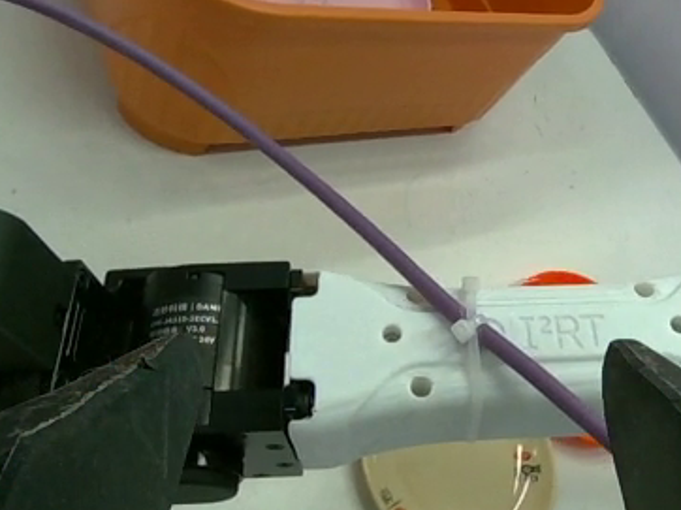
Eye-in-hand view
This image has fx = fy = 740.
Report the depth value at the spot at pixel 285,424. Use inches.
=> Depth: 9.6 inches.
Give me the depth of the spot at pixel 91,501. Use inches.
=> Around 4.3 inches.
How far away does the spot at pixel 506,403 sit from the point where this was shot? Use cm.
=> The spot at pixel 506,403 sits about 24.9 centimetres away.
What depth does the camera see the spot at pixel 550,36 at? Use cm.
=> About 54.7 centimetres.
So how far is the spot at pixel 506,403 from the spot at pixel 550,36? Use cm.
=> Somewhere around 38.2 centimetres.
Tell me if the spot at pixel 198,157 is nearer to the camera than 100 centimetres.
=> yes
